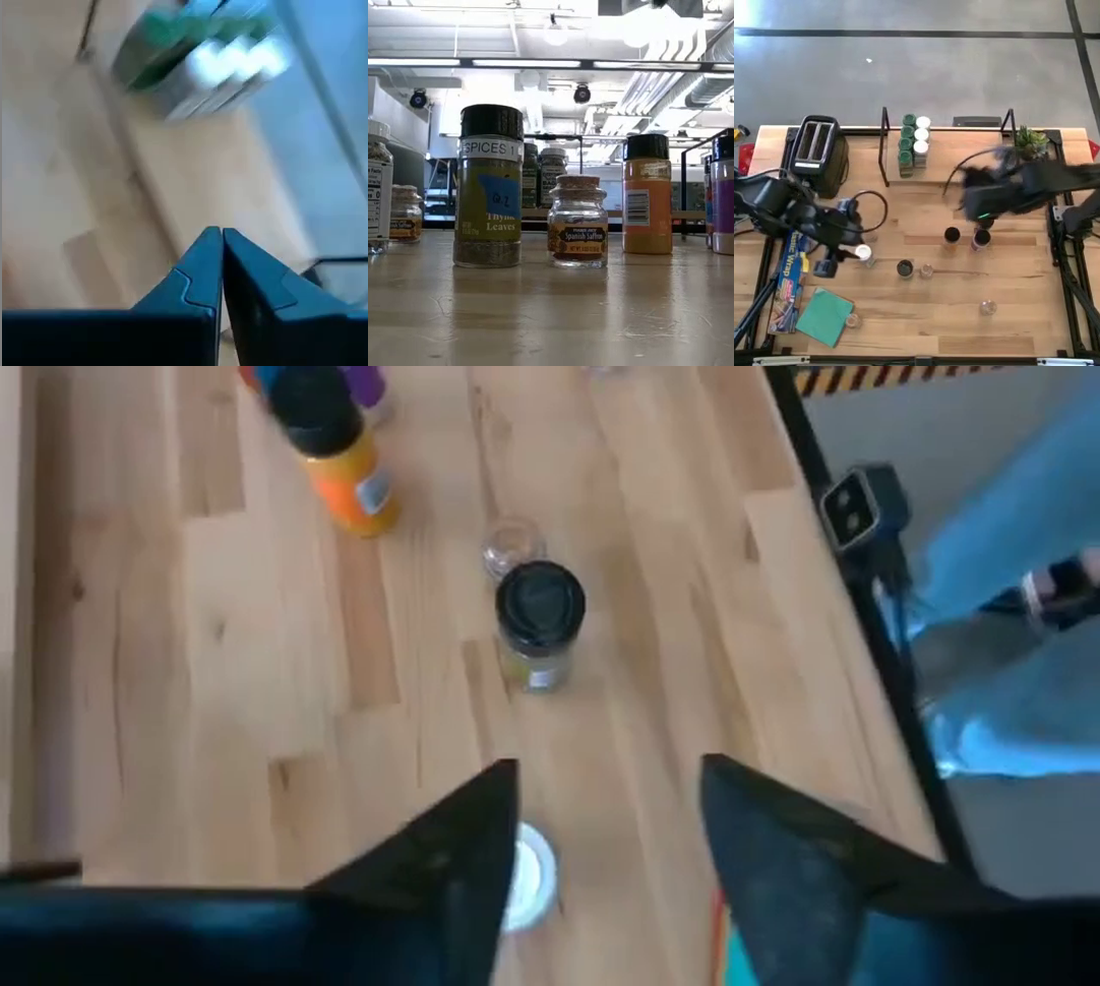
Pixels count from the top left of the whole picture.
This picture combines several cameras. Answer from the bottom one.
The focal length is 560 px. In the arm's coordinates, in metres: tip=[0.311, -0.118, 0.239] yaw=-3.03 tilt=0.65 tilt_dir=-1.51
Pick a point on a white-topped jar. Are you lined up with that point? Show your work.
White-topped jar: pixel (534, 866)
Spot straight below the gripper: (557, 828)
Error right in the image ≈ -0.015 m
Error up in the image ≈ -0.023 m
Image right, in the arm's axes = (cos(yaw), sin(yaw)) = (cos(-3.03), sin(-3.03)) = (-0.994, -0.111)
Image up, in the arm's axes = (-sin(yaw), cos(yaw)) = (0.111, -0.994)
Move = error right × image right + error up × image up = -0.015 × (-0.994, -0.111) + (-0.023) × (0.111, -0.994) = (0.012, 0.025) m
Goal = tip + move = (0.311, -0.118) + (0.012, 0.025) = (0.323, -0.093) m
Length of the move = √(0.012² + 0.025²) = 0.028 m
Lined up (within 0.02 m)? 0.028 ≥ 0.02, so no
